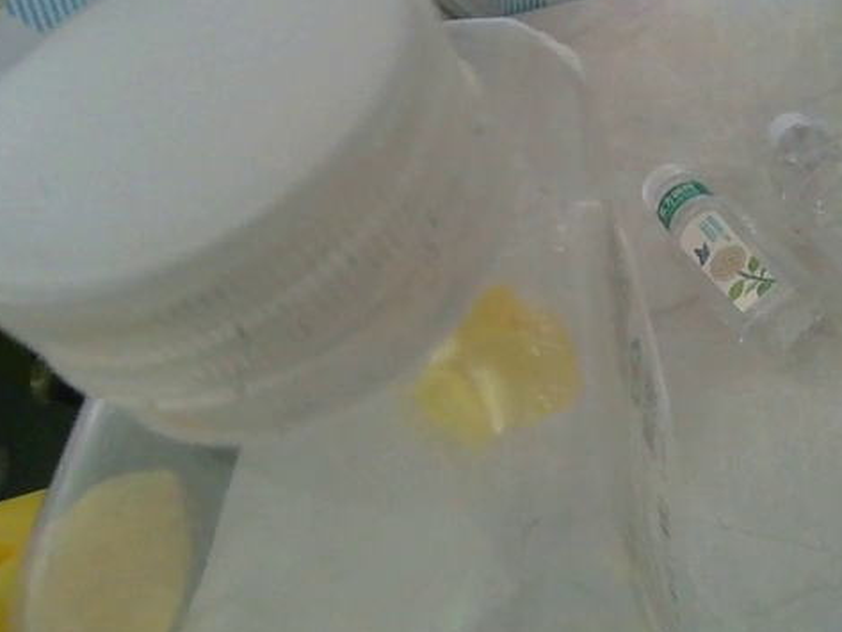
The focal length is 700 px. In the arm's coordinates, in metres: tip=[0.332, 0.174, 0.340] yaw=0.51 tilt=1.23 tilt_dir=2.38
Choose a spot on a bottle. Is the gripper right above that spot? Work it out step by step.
Bottle: at (755, 285)
Going straight down, the gripper lands: right of the picture
Offset right in the picture ≈ -0.051 m
Offset up in the picture ≈ 0.191 m
Picture right, in the arm's axes = (cos(yaw), sin(yaw)) = (cos(0.51), sin(0.51)) = (0.873, 0.488)
Picture up, in the arm's axes = (-sin(yaw), cos(yaw)) = (-0.488, 0.873)
Move = offset right × picture right + offset up × picture up = -0.051 × (0.873, 0.488) + 0.191 × (-0.488, 0.873) = (-0.138, 0.142) m
Target = tip + move = (0.332, 0.174) + (-0.138, 0.142) = (0.194, 0.316) m
Length of the move = √((-0.138)² + 0.142²) = 0.198 m
Lined up (within 0.02 m)? 0.198 ≥ 0.02, so no
